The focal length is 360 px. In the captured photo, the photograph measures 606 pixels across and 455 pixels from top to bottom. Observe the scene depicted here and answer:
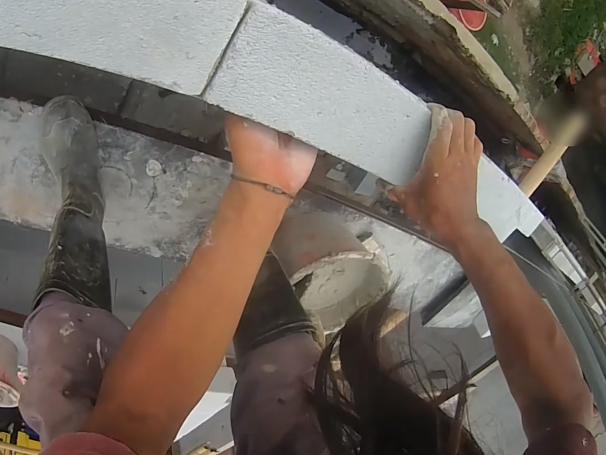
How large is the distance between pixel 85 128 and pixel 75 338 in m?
0.38

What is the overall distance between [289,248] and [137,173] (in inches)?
14.41

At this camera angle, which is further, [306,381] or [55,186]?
[55,186]

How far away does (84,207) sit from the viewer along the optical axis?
0.47m

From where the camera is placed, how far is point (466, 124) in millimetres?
370

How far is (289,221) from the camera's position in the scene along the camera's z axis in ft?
2.75

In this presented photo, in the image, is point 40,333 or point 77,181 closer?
point 40,333

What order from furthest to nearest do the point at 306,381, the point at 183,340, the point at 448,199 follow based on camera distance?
the point at 306,381 → the point at 448,199 → the point at 183,340

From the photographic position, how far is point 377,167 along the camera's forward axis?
1.291ft

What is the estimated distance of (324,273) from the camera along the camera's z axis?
825 millimetres

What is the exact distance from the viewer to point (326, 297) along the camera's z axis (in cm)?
88.6

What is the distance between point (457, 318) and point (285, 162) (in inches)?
52.22

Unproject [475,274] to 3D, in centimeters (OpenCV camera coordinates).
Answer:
(19.5, 5.0, 36.0)

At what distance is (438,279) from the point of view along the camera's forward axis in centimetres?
126.7

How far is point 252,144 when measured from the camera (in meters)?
0.33

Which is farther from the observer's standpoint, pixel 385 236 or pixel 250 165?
pixel 385 236

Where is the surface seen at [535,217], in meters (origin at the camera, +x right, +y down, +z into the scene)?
(0.830, -0.043, 1.056)

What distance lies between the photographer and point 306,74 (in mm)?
292

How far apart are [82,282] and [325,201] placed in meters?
0.60

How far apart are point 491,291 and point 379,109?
0.23 m

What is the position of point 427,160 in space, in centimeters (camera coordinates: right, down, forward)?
(13.8, -7.2, 36.8)

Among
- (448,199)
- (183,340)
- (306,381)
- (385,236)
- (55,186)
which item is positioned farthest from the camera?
(385,236)

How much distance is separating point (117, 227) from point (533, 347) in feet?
2.58
